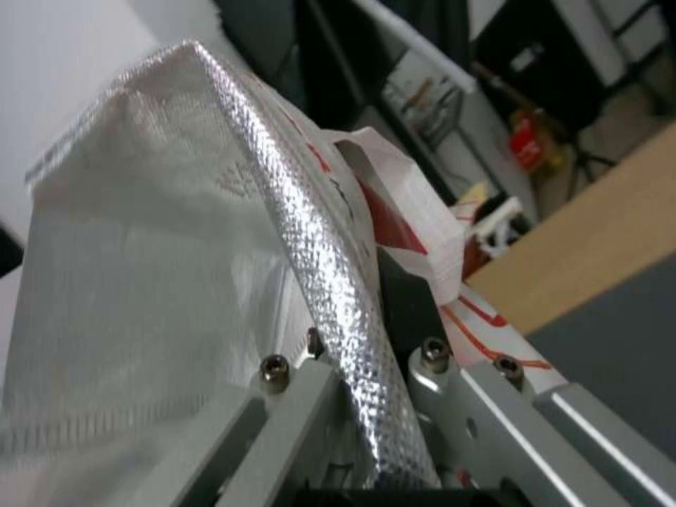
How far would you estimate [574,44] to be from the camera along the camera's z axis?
2133mm

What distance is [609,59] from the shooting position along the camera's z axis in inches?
83.59

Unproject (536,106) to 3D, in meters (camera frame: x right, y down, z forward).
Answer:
(1.376, -0.786, 2.335)

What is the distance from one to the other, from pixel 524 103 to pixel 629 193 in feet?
6.958

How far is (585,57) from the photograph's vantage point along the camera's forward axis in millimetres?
2139

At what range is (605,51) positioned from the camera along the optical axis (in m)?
2.122

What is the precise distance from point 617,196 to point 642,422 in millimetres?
331

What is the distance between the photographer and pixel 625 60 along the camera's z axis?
82.61 inches

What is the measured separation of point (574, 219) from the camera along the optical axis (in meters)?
0.618

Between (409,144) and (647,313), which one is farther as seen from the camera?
(409,144)

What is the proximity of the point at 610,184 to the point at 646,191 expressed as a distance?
0.252ft

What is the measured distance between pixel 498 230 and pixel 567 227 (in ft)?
1.722

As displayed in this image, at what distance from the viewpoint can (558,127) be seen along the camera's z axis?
234.6cm

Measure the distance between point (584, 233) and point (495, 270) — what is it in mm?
194

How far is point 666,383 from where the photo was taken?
351 millimetres

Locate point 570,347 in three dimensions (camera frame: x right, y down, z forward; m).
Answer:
(0.326, 0.094, 0.473)

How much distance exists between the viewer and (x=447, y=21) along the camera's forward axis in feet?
3.651

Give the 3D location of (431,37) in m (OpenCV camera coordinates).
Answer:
(0.311, -0.550, 1.125)

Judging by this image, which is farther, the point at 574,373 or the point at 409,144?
the point at 409,144

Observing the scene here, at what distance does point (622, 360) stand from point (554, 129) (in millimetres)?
2415
